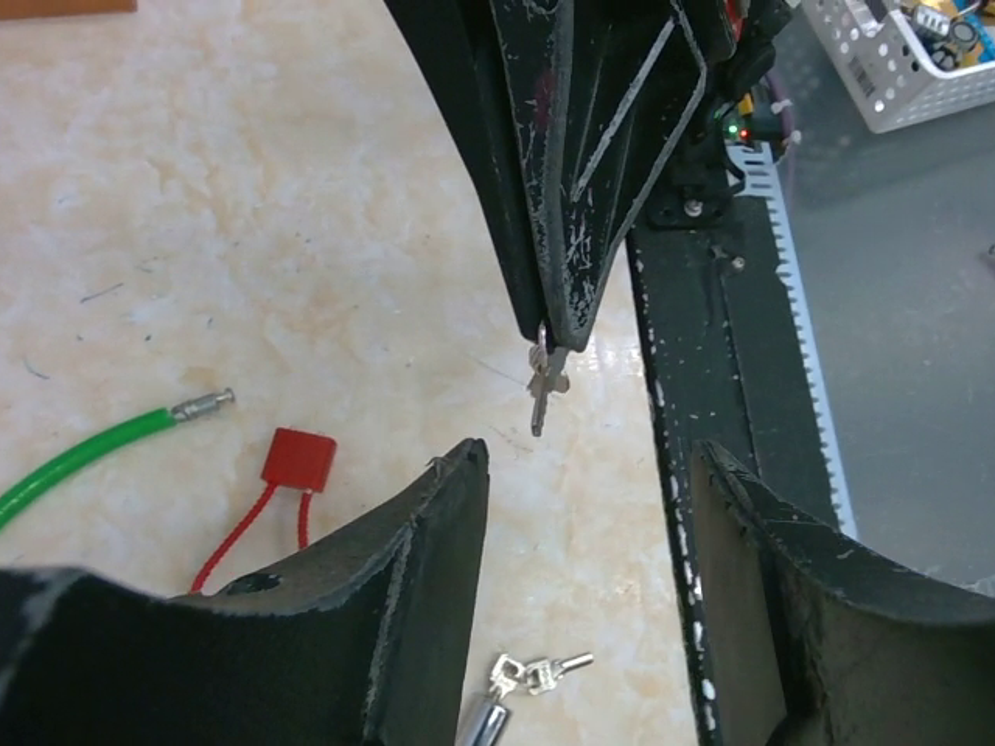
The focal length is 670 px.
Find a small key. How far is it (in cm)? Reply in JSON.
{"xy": [541, 675], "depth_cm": 38.8}
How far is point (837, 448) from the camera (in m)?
0.477
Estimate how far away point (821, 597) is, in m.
0.068
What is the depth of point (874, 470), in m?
0.481
